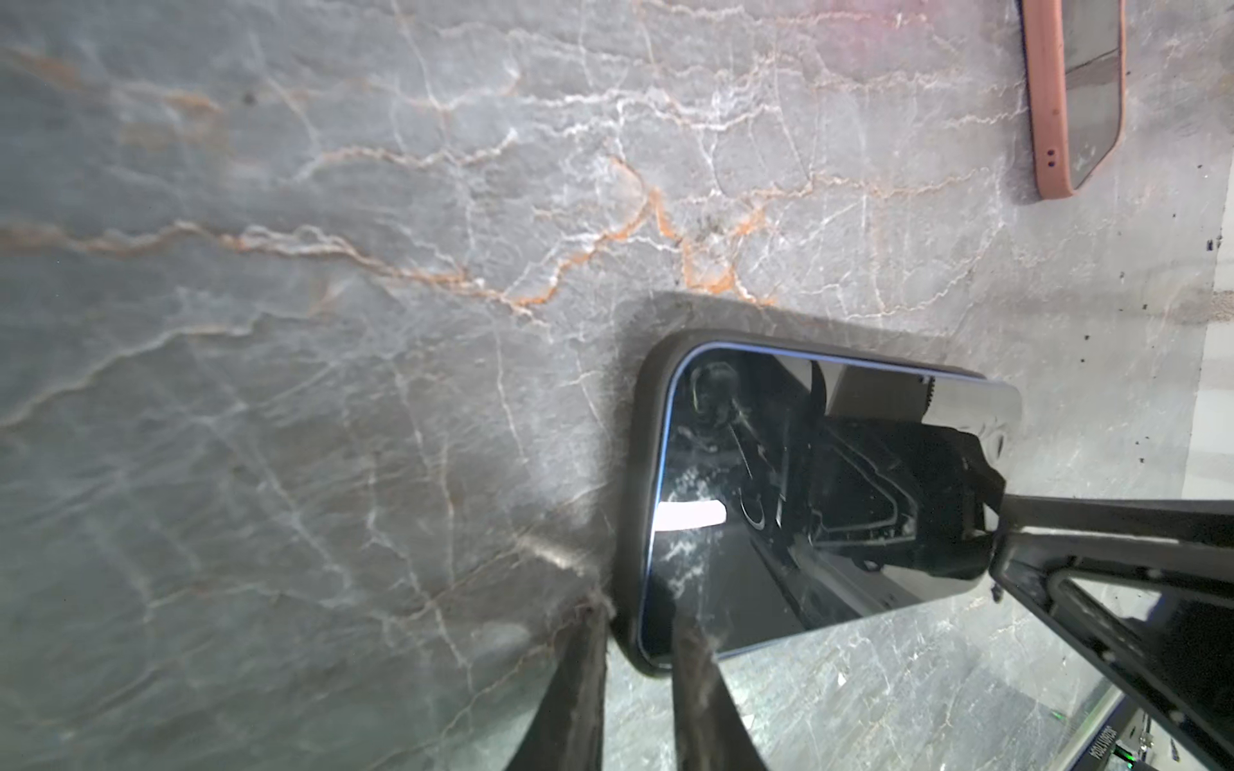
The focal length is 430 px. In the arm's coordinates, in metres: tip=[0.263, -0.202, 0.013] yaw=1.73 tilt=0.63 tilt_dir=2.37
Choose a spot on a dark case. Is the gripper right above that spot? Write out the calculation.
Dark case: pixel (635, 500)
Where the gripper would land: (627, 629)
Offset right in the image ≈ 0.003 m
Offset up in the image ≈ 0.026 m
Image right, in the arm's axes = (cos(yaw), sin(yaw)) = (cos(1.73), sin(1.73)) = (-0.159, 0.987)
Image up, in the arm's axes = (-sin(yaw), cos(yaw)) = (-0.987, -0.159)
Move = offset right × image right + offset up × image up = 0.003 × (-0.159, 0.987) + 0.026 × (-0.987, -0.159) = (-0.026, -0.001) m
Target = tip + move = (0.263, -0.202) + (-0.026, -0.001) = (0.237, -0.203) m
Length of the move = √((-0.026)² + (-0.001)²) = 0.026 m
Lined up (within 0.02 m)? 0.026 ≥ 0.02, so no
